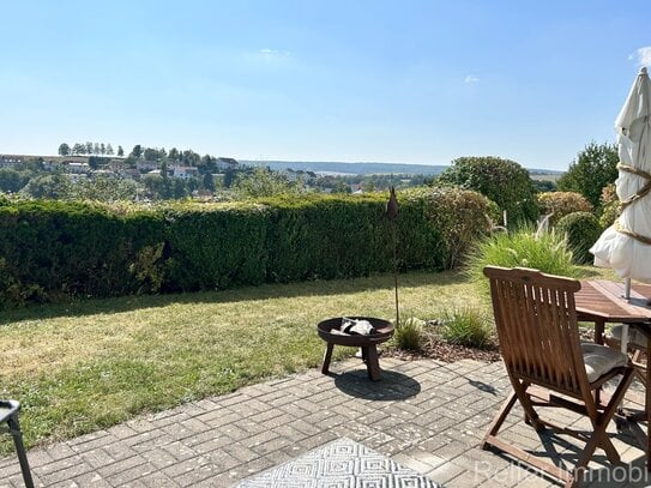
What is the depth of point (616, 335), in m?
3.500
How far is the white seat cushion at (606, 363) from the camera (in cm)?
293.0
